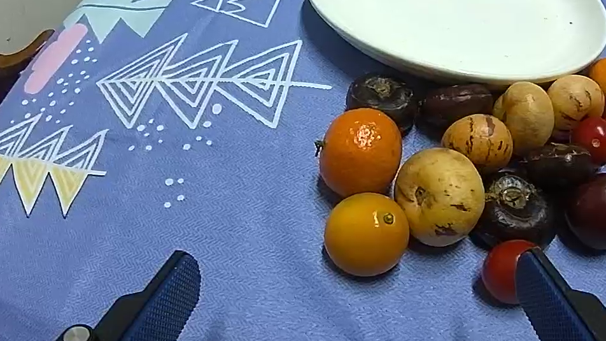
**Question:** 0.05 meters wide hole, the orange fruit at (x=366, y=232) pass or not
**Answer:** Yes

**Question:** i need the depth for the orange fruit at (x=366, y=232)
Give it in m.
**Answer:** About 0.160 meters

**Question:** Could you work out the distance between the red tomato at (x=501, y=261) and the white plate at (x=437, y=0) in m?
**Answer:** About 0.239 meters

